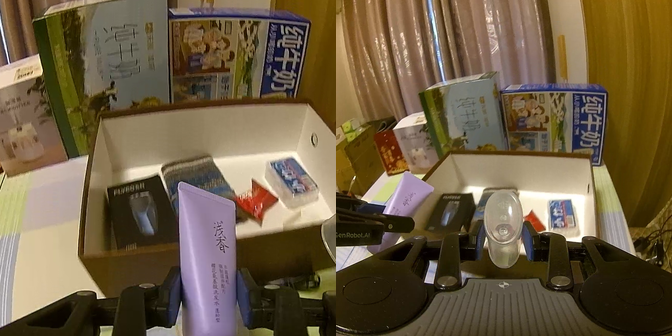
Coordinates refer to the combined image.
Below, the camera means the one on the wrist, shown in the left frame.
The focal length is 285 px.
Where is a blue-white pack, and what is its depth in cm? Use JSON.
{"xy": [293, 181], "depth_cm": 42.3}
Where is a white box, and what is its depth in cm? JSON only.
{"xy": [16, 119], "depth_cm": 37.7}
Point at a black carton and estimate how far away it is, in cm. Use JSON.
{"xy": [138, 215], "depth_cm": 35.2}
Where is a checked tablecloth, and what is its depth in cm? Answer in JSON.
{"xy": [0, 229], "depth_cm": 37.1}
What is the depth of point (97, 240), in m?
0.29
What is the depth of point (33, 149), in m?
0.43
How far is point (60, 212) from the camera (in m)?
0.41
